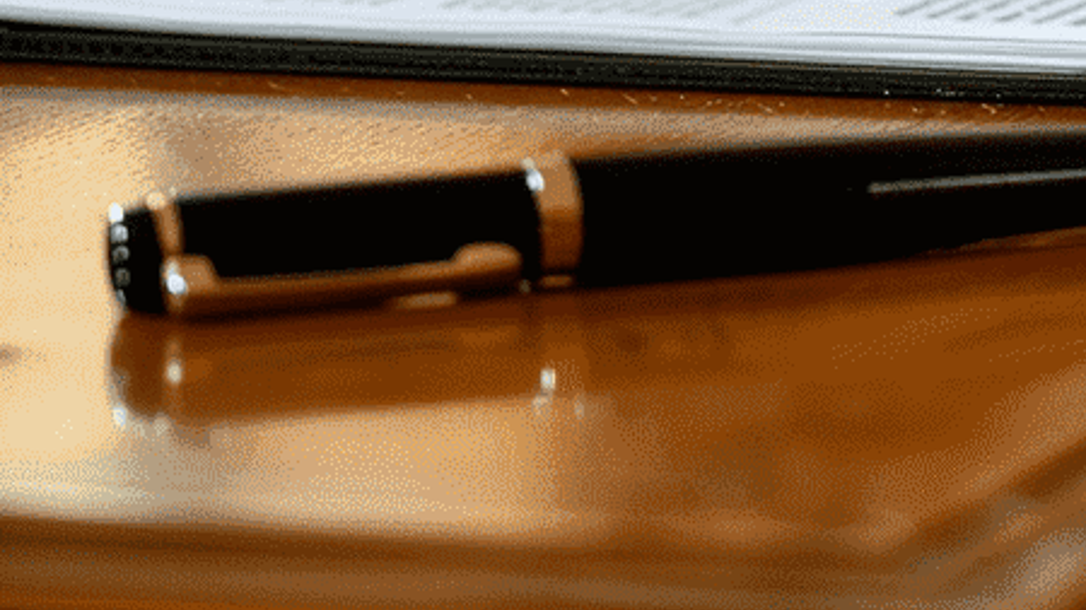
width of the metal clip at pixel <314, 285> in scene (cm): 0.4
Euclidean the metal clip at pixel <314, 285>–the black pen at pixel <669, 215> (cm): 3.9
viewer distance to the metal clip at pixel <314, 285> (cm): 48.5
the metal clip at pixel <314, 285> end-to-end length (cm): 3.7
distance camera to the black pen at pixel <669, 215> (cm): 49.6
